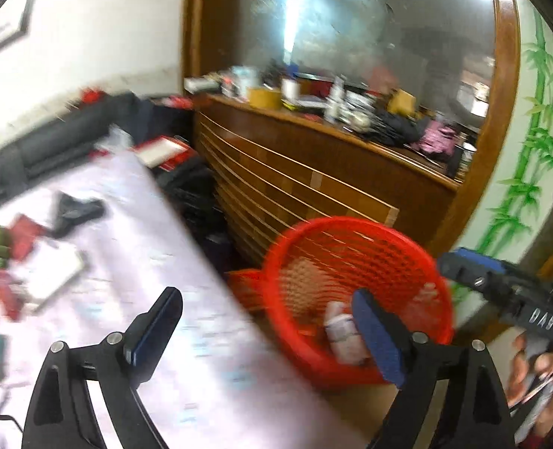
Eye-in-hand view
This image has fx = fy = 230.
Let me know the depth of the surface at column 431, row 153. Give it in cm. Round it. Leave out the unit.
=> 38
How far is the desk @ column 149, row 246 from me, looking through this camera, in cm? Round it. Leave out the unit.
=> 26
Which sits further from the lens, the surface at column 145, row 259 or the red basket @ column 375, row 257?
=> red basket @ column 375, row 257
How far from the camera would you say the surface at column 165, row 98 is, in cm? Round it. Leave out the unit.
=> 107
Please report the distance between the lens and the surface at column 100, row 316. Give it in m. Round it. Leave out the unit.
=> 0.18
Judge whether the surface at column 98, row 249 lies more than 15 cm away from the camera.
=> Yep.
